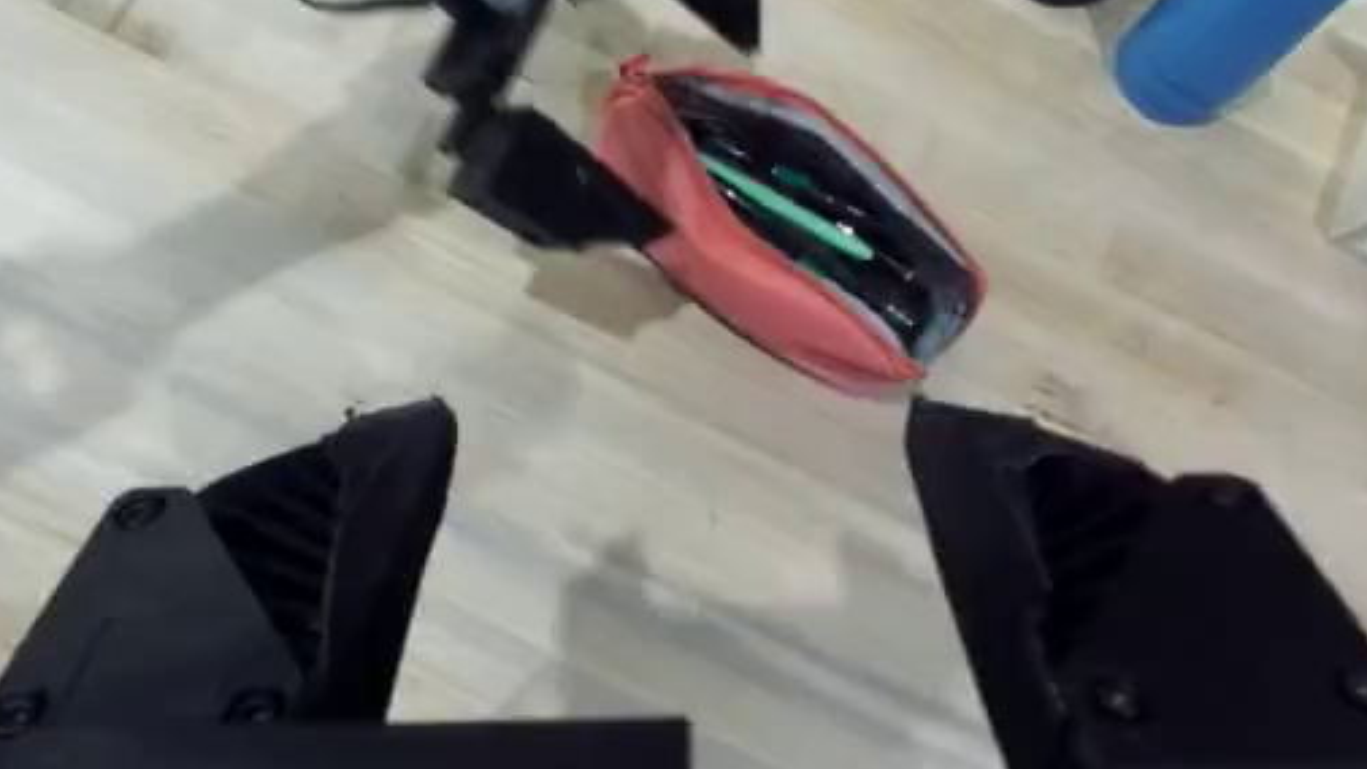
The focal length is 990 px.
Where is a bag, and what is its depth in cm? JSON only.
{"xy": [810, 250], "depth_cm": 53.8}
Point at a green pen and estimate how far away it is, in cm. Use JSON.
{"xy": [745, 182], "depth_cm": 53.7}
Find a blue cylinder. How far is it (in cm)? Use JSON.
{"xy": [1224, 25], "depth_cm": 52.9}
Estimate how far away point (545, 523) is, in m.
0.534
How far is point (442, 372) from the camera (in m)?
0.545
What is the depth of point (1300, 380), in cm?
58.4
